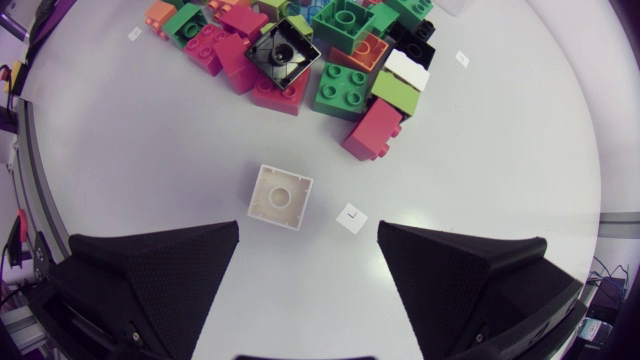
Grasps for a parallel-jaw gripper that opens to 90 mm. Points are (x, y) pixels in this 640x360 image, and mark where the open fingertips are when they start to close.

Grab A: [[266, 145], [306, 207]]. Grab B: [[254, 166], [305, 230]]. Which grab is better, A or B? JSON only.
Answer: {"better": "B", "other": "finger_hits_object"}

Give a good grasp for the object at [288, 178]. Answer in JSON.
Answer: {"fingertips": [[242, 184], [322, 207]]}

